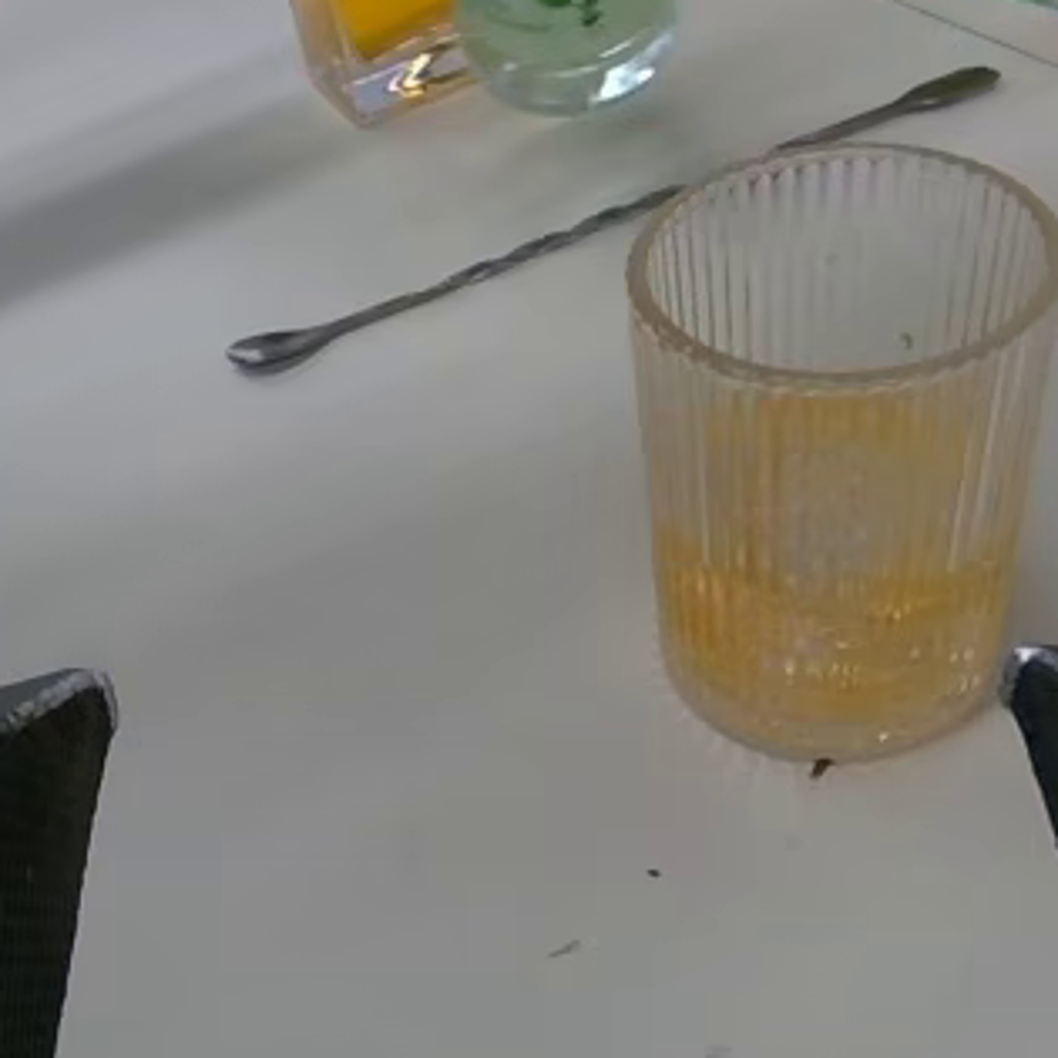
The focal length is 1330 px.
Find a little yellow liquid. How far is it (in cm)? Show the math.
Location: (834, 616)
Edge pixels: (659, 588), (1007, 567)
Apparent span = √((1007 - 659)² + (588 - 567)²) = 349 px
Physical span ≈ 6.3 cm
Depth = focal length · physical span / apparent span = 1330 · 6.3 / 349 = 24.0 cm
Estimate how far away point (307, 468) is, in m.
0.335
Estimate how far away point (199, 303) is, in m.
0.398
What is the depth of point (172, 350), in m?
0.383
